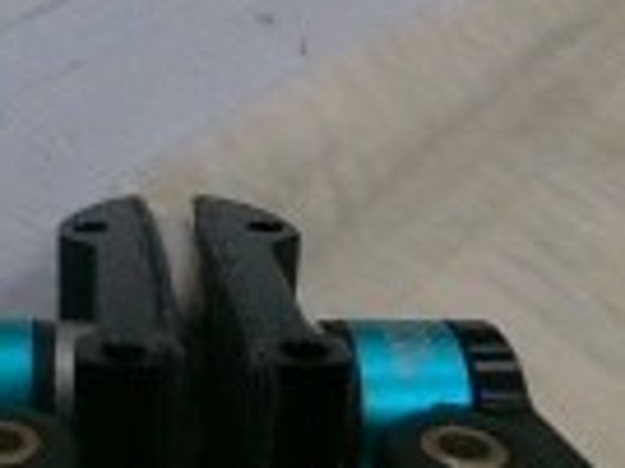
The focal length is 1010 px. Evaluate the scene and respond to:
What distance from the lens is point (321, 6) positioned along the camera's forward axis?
0.156m

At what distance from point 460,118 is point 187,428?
0.074 meters

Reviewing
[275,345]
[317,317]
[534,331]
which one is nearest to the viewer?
[275,345]

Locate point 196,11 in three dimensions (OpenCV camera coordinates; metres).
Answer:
(-0.017, -0.033, 0.149)

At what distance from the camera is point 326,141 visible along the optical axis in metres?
0.135

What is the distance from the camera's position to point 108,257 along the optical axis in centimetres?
9.0

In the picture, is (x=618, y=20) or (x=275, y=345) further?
(x=618, y=20)

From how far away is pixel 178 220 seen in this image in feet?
0.356

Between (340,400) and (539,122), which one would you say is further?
(539,122)

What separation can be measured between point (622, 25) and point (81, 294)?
0.363 ft

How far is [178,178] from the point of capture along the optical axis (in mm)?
119

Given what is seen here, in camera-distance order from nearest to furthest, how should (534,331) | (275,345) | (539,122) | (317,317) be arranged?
1. (275,345)
2. (317,317)
3. (534,331)
4. (539,122)

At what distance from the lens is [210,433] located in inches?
3.61

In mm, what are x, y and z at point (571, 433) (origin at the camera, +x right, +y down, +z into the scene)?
(29, 24, 128)

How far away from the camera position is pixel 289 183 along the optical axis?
0.119 m

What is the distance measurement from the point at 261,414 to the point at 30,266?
0.051 meters

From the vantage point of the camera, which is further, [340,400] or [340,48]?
[340,48]

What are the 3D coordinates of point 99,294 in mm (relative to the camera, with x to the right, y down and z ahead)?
(-18, 5, 85)

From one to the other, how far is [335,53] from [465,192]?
2.8cm

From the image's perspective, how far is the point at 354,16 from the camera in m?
0.157

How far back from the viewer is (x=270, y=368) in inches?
3.07
